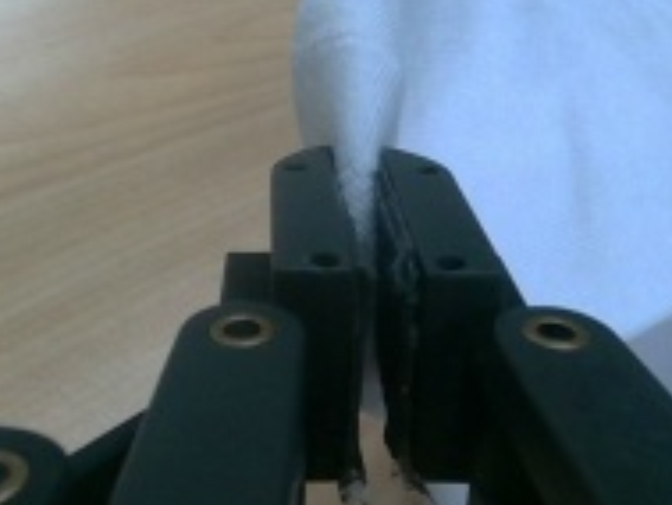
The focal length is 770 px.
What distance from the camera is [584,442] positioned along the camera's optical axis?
0.062 metres

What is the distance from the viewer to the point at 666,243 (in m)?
0.143

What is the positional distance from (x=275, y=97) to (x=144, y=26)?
46 mm

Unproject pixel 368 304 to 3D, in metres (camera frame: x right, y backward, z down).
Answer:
(0.004, -0.099, 0.007)

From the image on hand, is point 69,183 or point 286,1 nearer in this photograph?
point 69,183

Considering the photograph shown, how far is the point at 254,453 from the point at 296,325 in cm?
1.8

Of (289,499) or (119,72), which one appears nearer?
(289,499)

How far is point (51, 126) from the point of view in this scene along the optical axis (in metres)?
0.196

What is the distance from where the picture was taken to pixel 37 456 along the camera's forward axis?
6.1cm

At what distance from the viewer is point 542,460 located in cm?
6.5

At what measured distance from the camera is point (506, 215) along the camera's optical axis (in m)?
0.130

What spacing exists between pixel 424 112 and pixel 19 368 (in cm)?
9.9

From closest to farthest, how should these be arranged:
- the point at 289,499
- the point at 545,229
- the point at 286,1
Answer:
the point at 289,499
the point at 545,229
the point at 286,1

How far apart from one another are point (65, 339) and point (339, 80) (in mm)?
92

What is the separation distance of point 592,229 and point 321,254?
71mm

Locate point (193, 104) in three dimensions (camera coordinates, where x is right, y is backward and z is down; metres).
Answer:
(-0.039, -0.210, -0.041)

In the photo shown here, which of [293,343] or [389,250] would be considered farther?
[389,250]

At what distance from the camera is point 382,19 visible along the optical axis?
0.116m

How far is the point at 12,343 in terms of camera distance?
6.39 inches

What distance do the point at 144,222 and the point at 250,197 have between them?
28 mm

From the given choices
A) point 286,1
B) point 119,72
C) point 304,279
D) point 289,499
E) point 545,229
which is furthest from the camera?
point 286,1

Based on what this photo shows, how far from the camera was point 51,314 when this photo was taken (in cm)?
16.8

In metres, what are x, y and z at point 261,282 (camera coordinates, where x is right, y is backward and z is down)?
(-0.009, -0.092, 0.004)
